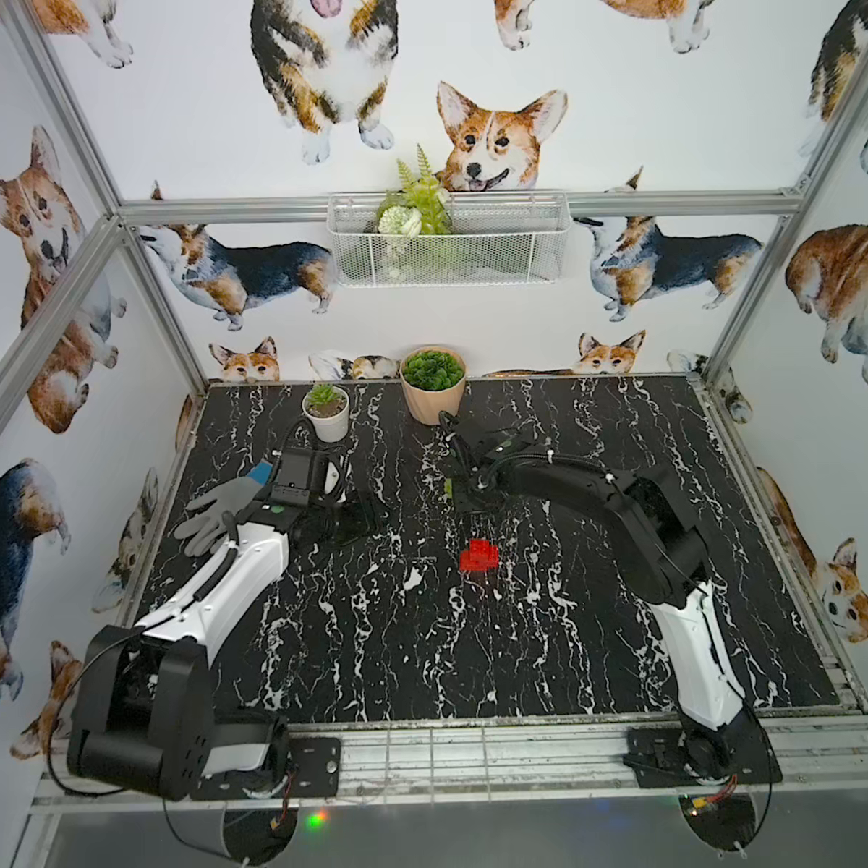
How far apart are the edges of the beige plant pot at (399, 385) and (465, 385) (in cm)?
13.1
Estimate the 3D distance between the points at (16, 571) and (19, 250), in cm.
43.0
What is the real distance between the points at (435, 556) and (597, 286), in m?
0.64
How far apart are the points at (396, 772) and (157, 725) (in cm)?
44.7
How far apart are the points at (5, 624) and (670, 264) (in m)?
1.23
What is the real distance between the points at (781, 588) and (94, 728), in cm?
99.3
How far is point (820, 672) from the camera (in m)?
0.84
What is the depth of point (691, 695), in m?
0.65
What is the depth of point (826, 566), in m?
0.94
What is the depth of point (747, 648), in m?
0.86
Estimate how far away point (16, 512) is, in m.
0.71
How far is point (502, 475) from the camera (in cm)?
75.7
